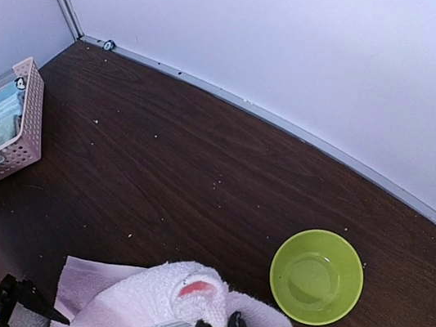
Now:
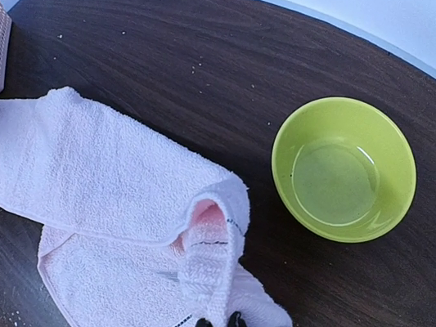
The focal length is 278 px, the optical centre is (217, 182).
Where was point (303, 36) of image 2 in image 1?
[298, 163]
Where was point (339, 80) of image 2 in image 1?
[321, 204]
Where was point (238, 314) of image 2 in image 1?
on the gripper
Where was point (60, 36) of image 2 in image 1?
[96, 121]
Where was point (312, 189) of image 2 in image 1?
[293, 287]
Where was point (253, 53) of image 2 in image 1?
[260, 177]
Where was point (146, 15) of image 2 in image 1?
[175, 122]
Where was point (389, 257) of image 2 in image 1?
out of view
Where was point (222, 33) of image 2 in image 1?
[237, 155]
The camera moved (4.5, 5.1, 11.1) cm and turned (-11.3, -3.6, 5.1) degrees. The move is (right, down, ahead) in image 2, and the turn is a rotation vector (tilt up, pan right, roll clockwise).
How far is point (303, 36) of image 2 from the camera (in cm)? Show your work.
Match in image 1: (298, 163)
Lens distortion: too large to triangulate
Estimated depth ≈ 29.0 cm
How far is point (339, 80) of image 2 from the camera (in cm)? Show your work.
Match in image 1: (321, 204)
Lens distortion: too large to triangulate
Estimated depth ≈ 26.3 cm
